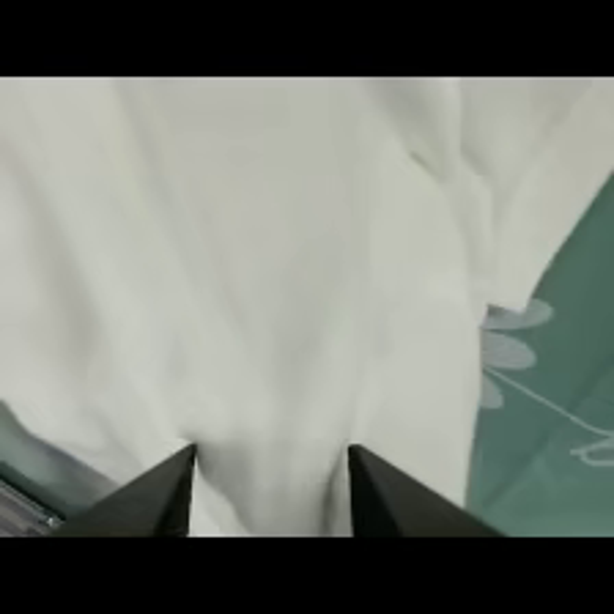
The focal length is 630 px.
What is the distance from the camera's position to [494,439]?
0.264m

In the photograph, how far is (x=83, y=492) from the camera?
1.154ft

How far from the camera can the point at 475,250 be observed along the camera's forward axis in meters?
0.232

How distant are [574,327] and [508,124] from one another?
7.9 centimetres

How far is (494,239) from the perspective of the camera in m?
0.230

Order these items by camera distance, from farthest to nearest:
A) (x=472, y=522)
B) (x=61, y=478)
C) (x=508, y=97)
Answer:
(x=61, y=478), (x=508, y=97), (x=472, y=522)

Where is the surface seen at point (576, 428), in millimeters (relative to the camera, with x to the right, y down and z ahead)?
(123, 35, 251)

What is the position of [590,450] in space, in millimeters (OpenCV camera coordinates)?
(130, 44, 252)

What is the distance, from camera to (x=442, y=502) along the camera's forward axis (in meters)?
0.150

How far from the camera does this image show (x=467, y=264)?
0.233 m

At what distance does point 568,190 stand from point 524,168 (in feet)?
0.058

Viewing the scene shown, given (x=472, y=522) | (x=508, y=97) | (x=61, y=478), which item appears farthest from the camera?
(x=61, y=478)

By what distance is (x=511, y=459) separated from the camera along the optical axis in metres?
0.265

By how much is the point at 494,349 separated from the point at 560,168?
72 mm

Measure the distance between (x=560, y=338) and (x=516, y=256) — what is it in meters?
0.037

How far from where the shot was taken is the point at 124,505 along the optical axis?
0.475 ft

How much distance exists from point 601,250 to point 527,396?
0.062 metres

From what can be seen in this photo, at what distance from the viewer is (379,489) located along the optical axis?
0.527 feet

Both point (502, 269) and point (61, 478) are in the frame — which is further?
point (61, 478)

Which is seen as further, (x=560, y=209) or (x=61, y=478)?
(x=61, y=478)

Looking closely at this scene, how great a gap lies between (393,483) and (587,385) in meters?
0.122

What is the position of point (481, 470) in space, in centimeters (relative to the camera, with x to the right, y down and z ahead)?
(9.2, 5.6, 27.1)
